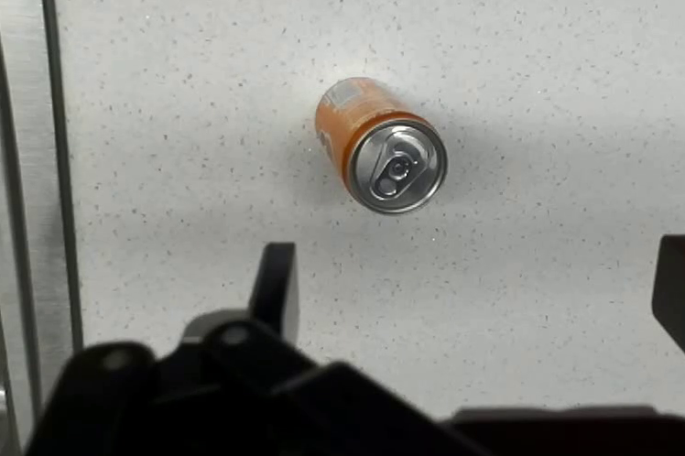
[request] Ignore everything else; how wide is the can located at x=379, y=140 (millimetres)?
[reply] 50 millimetres.
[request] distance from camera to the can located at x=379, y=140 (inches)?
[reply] 13.4 inches.
